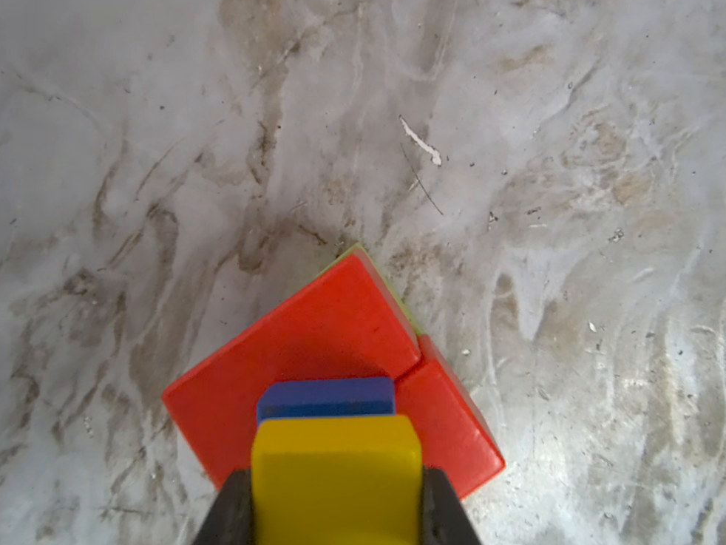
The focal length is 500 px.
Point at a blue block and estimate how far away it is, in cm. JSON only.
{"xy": [325, 398], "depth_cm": 10.9}
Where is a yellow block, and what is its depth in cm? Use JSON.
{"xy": [335, 472], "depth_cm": 8.7}
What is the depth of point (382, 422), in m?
0.095
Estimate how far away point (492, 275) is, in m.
0.161
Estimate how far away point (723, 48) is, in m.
0.155
